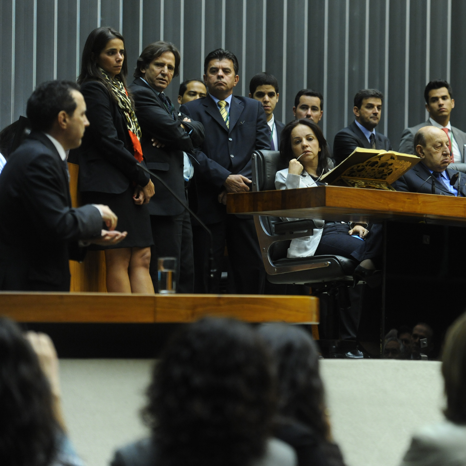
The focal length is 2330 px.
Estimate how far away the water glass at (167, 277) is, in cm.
880.0
